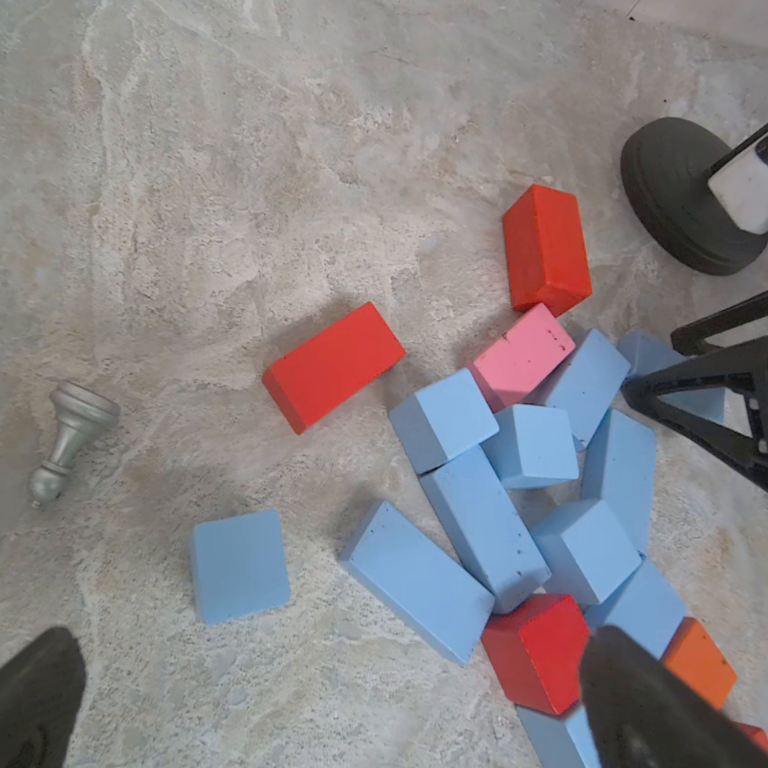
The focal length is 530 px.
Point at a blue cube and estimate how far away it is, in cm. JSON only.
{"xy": [238, 556], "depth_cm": 17.1}
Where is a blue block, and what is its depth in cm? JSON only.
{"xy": [405, 569], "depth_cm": 20.3}
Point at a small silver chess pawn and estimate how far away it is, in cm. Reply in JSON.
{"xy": [86, 412], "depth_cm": 18.2}
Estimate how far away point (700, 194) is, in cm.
33.8
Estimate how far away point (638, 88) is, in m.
0.391
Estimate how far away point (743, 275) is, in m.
0.349
